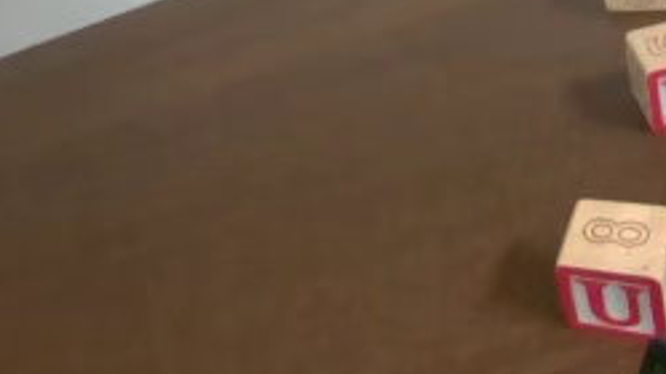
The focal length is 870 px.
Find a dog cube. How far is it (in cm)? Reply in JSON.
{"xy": [619, 260], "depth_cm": 26.1}
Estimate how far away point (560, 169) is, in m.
0.346
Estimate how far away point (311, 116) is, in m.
0.440
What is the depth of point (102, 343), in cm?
35.9
